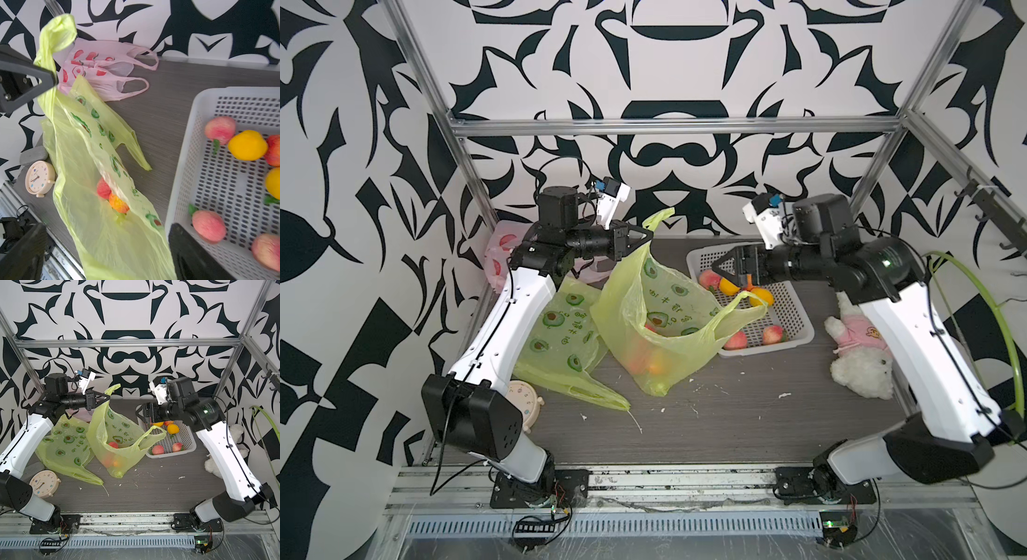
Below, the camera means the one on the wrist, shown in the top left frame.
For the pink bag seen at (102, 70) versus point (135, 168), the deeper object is the pink bag seen at (102, 70).
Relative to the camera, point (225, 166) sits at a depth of 0.444 m.
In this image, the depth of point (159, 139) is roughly 0.512 m.
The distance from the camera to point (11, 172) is 0.651 m.
